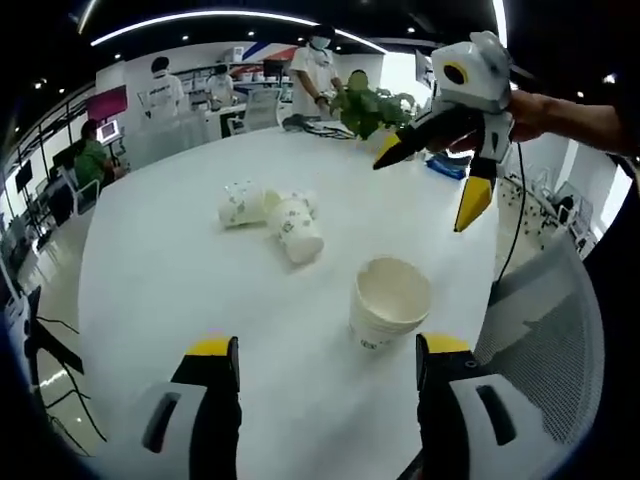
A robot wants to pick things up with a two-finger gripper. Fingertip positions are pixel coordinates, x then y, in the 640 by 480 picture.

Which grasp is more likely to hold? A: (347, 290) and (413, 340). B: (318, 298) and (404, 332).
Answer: A

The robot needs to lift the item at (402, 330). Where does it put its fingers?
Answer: [[343, 294], [416, 334]]

